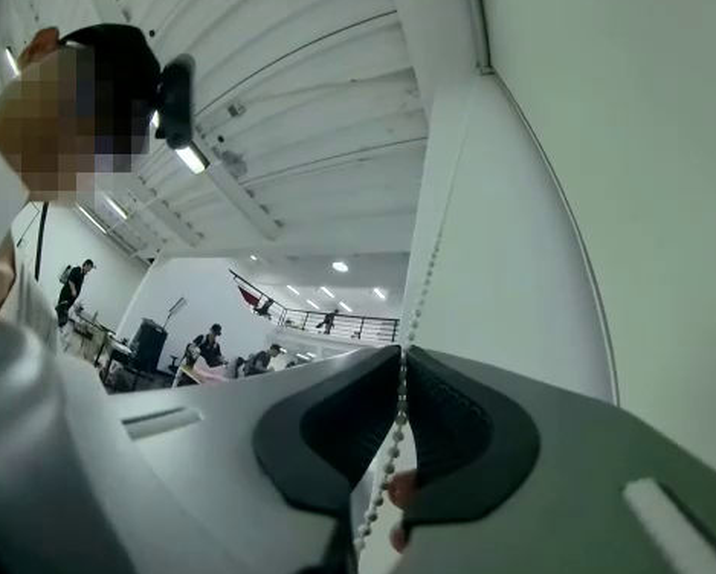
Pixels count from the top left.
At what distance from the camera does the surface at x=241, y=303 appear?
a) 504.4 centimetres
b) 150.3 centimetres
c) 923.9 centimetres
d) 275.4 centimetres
a) 504.4 centimetres
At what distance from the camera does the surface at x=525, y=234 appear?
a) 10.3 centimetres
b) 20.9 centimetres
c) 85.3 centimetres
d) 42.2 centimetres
b) 20.9 centimetres
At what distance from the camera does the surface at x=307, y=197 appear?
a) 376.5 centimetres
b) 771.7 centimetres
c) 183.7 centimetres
c) 183.7 centimetres
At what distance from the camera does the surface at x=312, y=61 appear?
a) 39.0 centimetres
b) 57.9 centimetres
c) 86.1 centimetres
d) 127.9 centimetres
c) 86.1 centimetres
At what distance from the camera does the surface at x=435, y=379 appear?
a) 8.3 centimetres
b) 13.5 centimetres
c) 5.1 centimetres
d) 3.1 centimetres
a) 8.3 centimetres
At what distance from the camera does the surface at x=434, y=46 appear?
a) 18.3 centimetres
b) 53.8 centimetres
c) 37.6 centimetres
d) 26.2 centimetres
b) 53.8 centimetres
